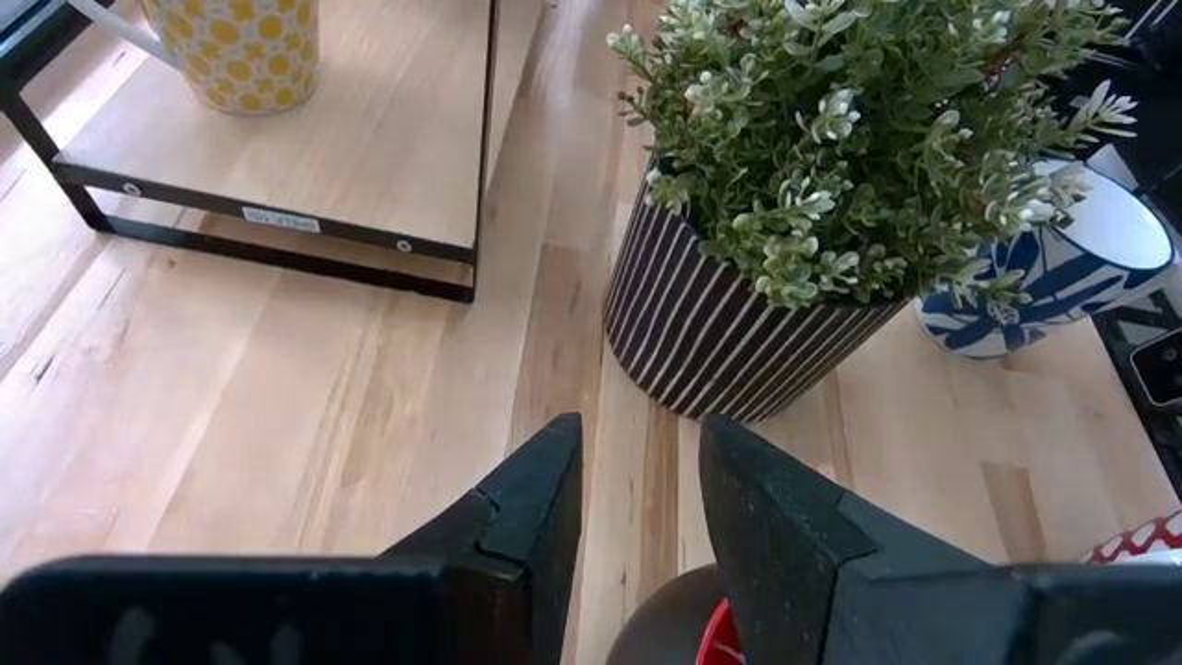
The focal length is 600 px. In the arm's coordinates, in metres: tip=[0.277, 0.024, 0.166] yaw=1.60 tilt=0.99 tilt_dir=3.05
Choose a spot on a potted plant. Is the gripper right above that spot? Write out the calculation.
Potted plant: pixel (852, 117)
Where the gripper would land: (545, 627)
Error right in the picture: about 0.065 m
Error up in the picture: about 0.106 m
Picture right, in the arm's axes = (cos(yaw), sin(yaw)) = (cos(1.60), sin(1.60)) = (-0.029, 1.000)
Picture up, in the arm's axes = (-sin(yaw), cos(yaw)) = (-1.000, -0.029)
Move = error right * picture right + error up * picture up = 0.065 * (-0.029, 1.000) + 0.106 * (-1.000, -0.029) = (-0.108, 0.062) m
New position = tip + move = (0.277, 0.024) + (-0.108, 0.062) = (0.169, 0.086) m
Length of the move = sqrt((-0.108)^2 + 0.062^2) = 0.125 m
Lined up (within 0.02 m)? 0.125 >= 0.02, so no
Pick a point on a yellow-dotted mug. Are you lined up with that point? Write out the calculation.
Yellow-dotted mug: pixel (241, 45)
Where the gripper would land: (545, 627)
Error right in the picture: about -0.168 m
Error up in the picture: about 0.233 m
Picture right, in the arm's axes = (cos(yaw), sin(yaw)) = (cos(1.60), sin(1.60)) = (-0.029, 1.000)
Picture up, in the arm's axes = (-sin(yaw), cos(yaw)) = (-1.000, -0.029)
Move = error right * picture right + error up * picture up = -0.168 * (-0.029, 1.000) + 0.233 * (-1.000, -0.029) = (-0.228, -0.175) m
New position = tip + move = (0.277, 0.024) + (-0.228, -0.175) = (0.049, -0.151) m
Length of the move = sqrt((-0.228)^2 + (-0.175)^2) = 0.287 m
Lined up (within 0.02 m)? 0.287 >= 0.02, so no
